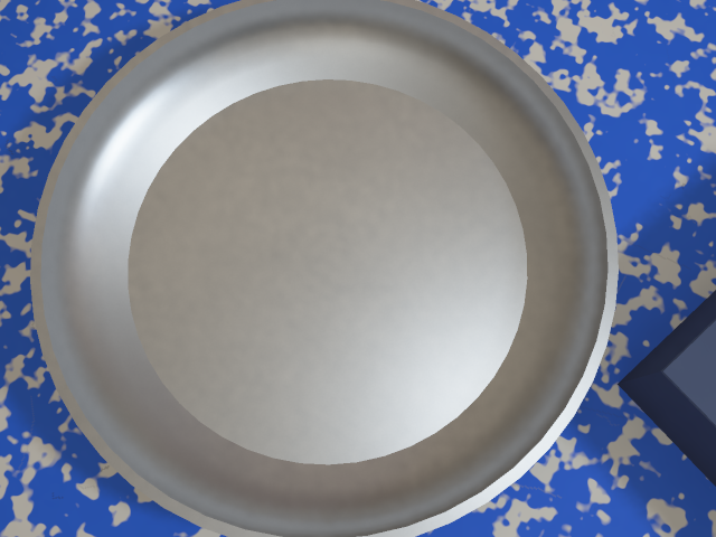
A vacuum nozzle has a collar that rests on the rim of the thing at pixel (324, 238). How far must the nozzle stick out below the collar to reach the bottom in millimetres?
28
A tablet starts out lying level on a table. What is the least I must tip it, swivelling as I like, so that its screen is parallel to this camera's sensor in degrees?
15
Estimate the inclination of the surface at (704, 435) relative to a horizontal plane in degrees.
90
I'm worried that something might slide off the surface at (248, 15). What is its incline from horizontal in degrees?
82
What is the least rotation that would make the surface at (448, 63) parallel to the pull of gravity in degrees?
49
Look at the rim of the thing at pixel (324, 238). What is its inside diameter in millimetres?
229
